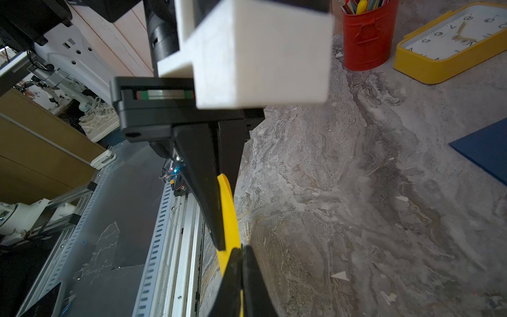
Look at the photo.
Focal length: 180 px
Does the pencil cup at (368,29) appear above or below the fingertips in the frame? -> The pencil cup at (368,29) appears above the fingertips in the frame.
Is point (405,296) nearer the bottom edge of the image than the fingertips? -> Yes.
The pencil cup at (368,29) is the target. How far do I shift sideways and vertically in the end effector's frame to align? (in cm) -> You'd move 24.2 cm right and 14.1 cm up.
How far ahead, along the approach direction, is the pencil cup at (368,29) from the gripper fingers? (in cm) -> About 35.1 cm.
